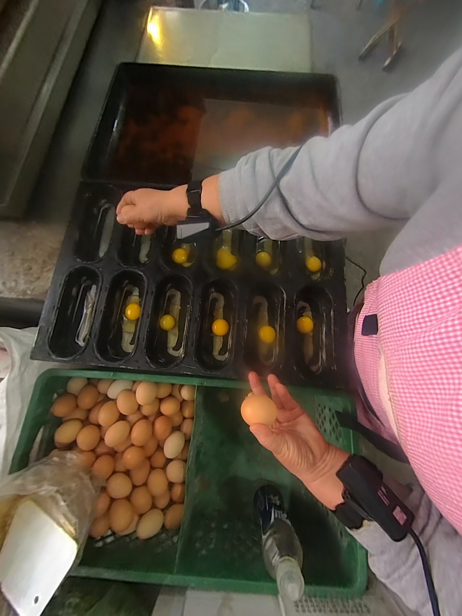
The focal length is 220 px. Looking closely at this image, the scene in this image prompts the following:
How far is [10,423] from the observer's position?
0.399 m

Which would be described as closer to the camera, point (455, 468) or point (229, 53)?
point (455, 468)

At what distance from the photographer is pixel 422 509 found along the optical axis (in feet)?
0.776

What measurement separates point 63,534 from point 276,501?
15.39 inches

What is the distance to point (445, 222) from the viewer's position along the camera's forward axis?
0.540 feet

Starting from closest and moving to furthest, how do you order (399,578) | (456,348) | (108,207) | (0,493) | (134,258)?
(456,348)
(399,578)
(0,493)
(108,207)
(134,258)

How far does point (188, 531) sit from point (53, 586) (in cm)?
23.0

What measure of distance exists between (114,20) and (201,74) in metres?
0.448

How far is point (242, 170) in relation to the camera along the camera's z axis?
287mm

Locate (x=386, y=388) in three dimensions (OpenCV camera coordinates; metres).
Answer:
(0.170, 0.088, 0.236)

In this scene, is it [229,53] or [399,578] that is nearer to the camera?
[399,578]

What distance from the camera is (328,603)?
34.8cm

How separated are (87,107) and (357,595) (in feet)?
4.464

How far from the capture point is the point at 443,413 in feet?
0.573

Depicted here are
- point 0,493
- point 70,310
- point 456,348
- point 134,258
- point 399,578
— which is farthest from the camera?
point 134,258

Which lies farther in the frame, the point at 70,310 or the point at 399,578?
the point at 70,310

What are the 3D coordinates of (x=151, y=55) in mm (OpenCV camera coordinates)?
(-289, -913, 786)

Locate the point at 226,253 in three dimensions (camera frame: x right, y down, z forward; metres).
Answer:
(-0.011, -0.122, 0.490)

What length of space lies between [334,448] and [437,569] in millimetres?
121

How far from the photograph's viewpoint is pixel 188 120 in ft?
1.909

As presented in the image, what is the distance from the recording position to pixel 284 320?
0.425m

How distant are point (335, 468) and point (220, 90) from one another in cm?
91.1

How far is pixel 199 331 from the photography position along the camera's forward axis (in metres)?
0.424
